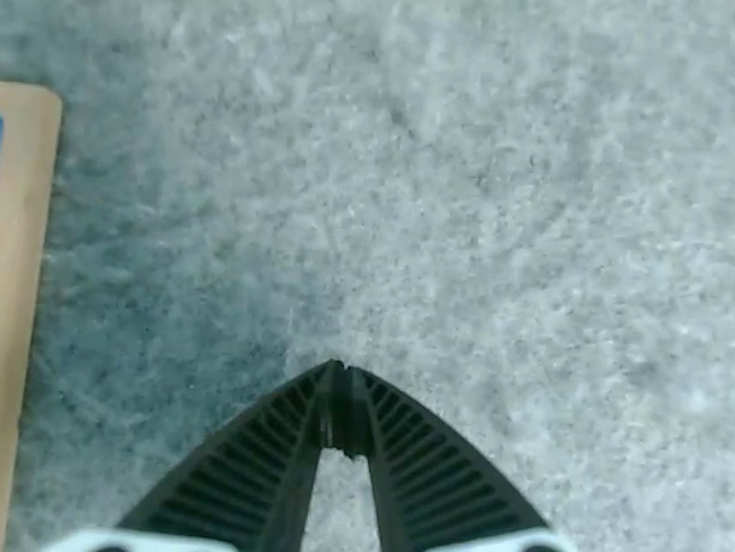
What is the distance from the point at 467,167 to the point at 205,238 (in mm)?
70

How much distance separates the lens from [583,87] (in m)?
0.142

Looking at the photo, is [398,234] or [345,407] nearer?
[345,407]

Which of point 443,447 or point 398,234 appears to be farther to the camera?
point 398,234

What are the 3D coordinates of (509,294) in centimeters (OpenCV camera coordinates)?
(3.7, 0.5, 13.9)

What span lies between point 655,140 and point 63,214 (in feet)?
0.504

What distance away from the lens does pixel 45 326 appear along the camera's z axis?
0.459 ft

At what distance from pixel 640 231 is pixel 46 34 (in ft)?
0.534

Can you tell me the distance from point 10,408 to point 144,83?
0.287 ft

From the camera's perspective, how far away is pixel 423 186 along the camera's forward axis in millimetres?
141

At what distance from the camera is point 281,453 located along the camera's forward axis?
0.097 metres

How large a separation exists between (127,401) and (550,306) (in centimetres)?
11.0

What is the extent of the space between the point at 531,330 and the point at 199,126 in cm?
10.0

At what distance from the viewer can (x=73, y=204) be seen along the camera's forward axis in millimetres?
142

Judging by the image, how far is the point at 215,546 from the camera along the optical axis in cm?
7.5

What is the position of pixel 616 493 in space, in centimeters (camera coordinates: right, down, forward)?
(6.2, 5.4, 13.5)

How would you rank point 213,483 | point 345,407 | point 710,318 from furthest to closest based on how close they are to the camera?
1. point 710,318
2. point 345,407
3. point 213,483

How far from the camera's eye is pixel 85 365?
5.48 inches

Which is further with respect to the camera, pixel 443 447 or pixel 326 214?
pixel 326 214

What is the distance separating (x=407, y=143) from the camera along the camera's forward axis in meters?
0.141

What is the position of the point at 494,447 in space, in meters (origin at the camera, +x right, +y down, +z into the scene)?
(0.032, 0.043, 0.137)

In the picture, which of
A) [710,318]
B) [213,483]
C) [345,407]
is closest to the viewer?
[213,483]

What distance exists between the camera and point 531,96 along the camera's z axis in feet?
0.465
